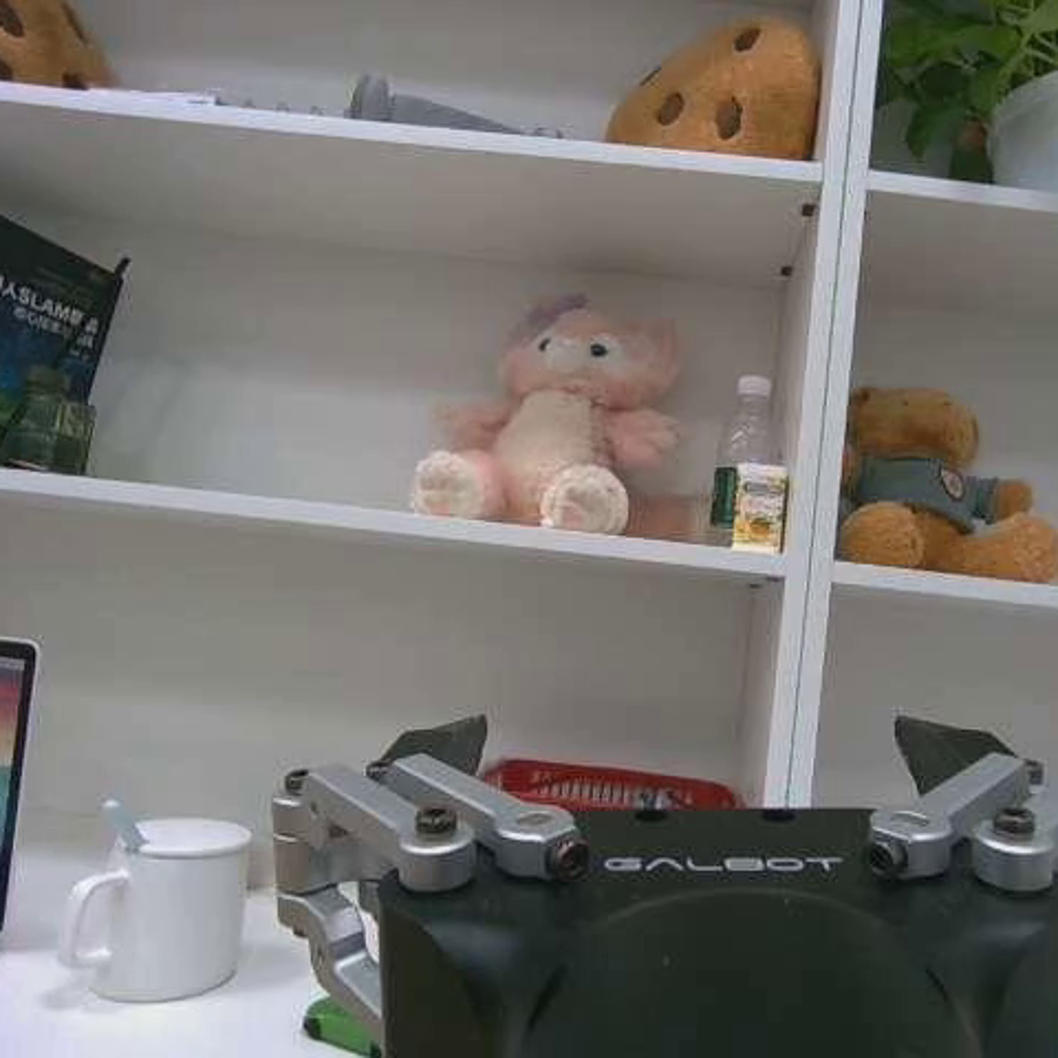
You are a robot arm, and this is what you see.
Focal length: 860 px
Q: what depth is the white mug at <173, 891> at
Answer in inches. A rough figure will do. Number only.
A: 22
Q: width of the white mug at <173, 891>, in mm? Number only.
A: 107
